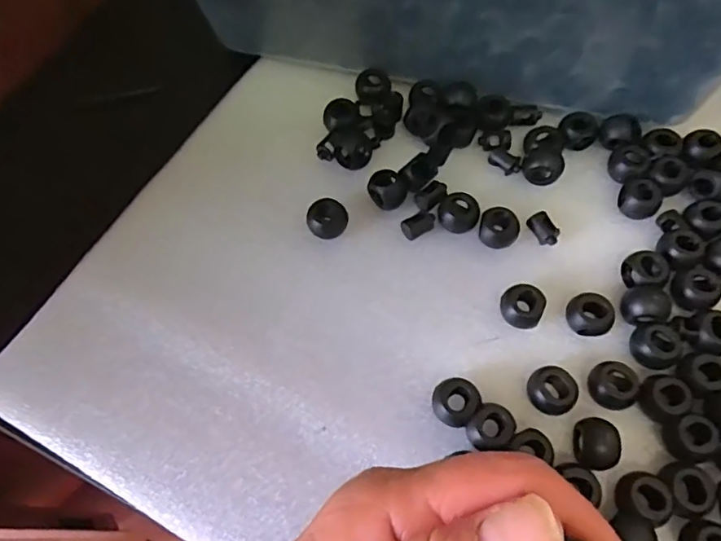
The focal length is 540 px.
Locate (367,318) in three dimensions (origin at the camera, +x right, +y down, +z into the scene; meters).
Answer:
(0.003, 0.022, 0.243)

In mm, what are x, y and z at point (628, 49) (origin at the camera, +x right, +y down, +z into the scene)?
(119, -98, 240)

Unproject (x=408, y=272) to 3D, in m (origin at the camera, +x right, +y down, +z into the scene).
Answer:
(0.023, 0.001, 0.256)

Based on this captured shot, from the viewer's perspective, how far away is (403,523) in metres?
0.13

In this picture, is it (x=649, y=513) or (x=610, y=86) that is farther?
(x=610, y=86)

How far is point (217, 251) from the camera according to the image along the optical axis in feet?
0.91

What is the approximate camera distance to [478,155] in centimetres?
28.8

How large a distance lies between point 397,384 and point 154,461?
105 millimetres

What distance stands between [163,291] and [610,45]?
23.9 cm

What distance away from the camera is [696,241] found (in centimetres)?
24.1

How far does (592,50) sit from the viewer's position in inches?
9.65

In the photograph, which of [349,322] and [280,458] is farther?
[349,322]

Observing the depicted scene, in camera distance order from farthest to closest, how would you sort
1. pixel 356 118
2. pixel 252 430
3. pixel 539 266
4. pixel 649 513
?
1. pixel 356 118
2. pixel 539 266
3. pixel 252 430
4. pixel 649 513

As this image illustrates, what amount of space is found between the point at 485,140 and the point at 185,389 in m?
0.19

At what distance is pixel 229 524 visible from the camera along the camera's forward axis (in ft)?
0.68

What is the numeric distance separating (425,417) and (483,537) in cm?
10.2

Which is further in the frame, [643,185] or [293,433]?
[643,185]

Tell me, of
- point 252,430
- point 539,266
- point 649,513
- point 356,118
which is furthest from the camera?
point 356,118

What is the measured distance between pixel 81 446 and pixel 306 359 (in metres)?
0.10

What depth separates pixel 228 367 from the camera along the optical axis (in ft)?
0.78

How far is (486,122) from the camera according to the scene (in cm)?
28.3

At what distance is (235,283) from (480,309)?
0.383 ft

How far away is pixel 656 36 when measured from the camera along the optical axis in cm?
23.0
